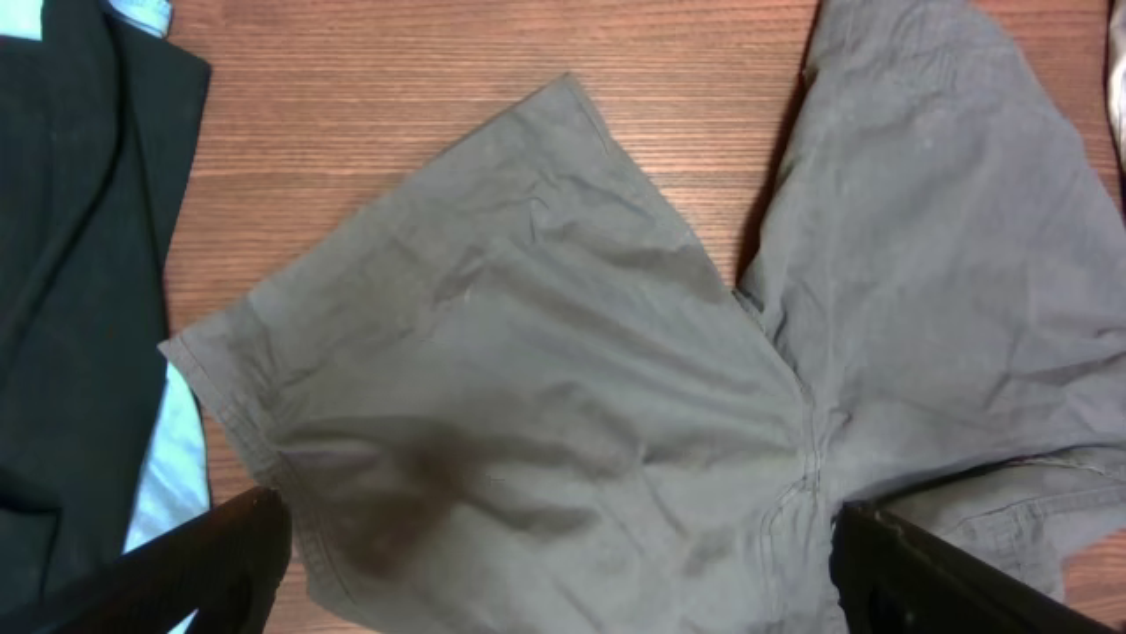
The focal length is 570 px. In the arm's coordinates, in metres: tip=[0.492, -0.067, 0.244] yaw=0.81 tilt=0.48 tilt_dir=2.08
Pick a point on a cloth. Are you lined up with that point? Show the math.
Cloth: pixel (565, 434)
Where the gripper would land: (500, 373)
Offset right in the image ≈ 0.039 m
Offset up in the image ≈ -0.036 m
Image right, in the arm's axes = (cos(yaw), sin(yaw)) = (cos(0.81), sin(0.81)) = (0.689, 0.724)
Image up, in the arm's axes = (-sin(yaw), cos(yaw)) = (-0.724, 0.689)
Move = offset right * image right + offset up * image up = 0.039 * (0.689, 0.724) + (-0.036) * (-0.724, 0.689) = (0.053, 0.003) m
Goal = tip + move = (0.492, -0.067) + (0.053, 0.003) = (0.545, -0.064) m
Length of the move = sqrt(0.053^2 + 0.003^2) = 0.053 m
Lined up (within 0.02 m)? 0.053 >= 0.02, so no
